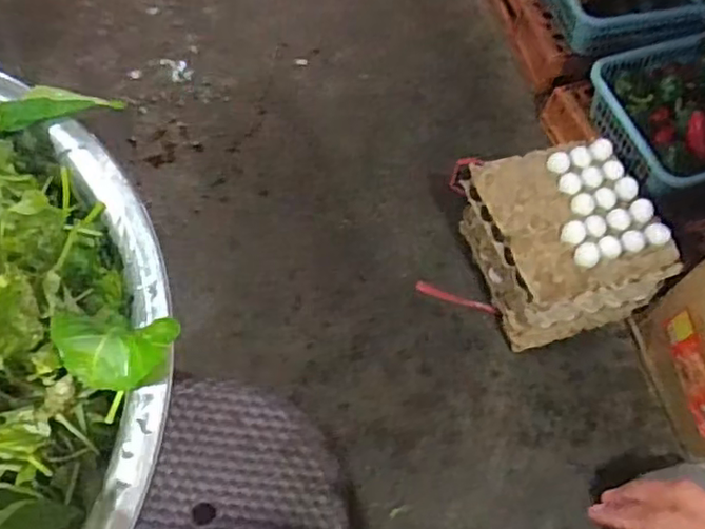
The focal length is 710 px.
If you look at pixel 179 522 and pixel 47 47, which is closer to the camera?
pixel 179 522

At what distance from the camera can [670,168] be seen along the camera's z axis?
1.218 meters

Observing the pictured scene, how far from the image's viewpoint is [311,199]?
148.8cm

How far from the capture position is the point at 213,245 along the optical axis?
4.699 feet

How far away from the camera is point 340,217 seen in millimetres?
1456

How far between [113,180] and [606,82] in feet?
3.566

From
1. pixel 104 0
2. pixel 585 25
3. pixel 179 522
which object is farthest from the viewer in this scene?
pixel 104 0

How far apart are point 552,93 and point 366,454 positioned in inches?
31.46

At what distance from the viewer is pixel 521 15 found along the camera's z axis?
58.37 inches

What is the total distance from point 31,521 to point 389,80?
131.9 cm

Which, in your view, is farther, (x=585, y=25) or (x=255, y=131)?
(x=255, y=131)

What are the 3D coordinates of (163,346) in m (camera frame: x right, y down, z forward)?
(-0.114, 0.049, 0.430)

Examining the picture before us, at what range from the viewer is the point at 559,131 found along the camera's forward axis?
1.408 metres

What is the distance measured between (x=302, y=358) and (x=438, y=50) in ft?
2.510

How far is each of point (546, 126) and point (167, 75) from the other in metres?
0.885

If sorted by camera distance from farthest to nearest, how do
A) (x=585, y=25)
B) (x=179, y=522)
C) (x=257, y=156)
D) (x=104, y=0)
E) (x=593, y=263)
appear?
(x=104, y=0), (x=257, y=156), (x=585, y=25), (x=593, y=263), (x=179, y=522)

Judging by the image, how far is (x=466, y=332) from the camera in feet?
4.322

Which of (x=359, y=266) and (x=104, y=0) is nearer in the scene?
(x=359, y=266)

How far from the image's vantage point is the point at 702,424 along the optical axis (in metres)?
1.183

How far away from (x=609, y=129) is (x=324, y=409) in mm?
745

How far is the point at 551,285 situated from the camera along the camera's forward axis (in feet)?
3.795

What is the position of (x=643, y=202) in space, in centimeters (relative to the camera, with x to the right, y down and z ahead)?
(50.2, -10.6, 122.5)

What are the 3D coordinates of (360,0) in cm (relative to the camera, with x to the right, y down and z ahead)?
(2.0, -62.3, 167.5)
